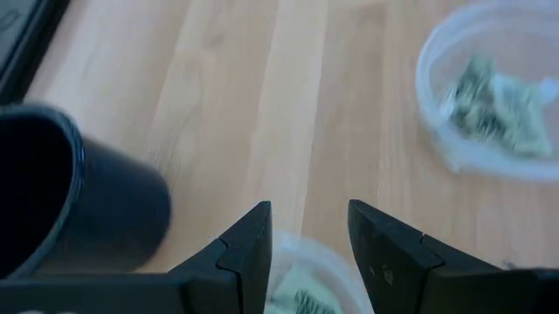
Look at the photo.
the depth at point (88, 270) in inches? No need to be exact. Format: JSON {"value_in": 6}
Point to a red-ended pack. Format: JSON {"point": null}
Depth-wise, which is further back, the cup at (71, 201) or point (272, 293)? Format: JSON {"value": "point (272, 293)"}
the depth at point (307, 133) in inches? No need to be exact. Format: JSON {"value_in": 8}
